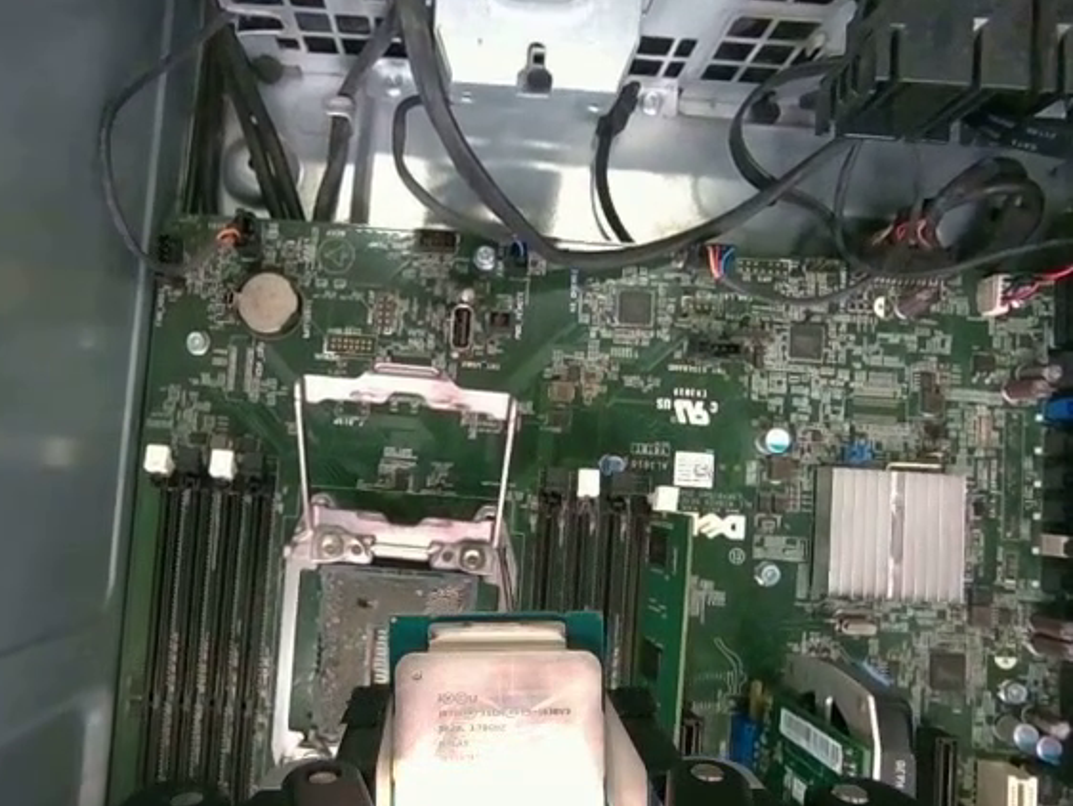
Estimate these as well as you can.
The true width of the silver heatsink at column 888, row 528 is 46 mm.
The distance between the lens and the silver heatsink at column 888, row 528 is 238 mm.
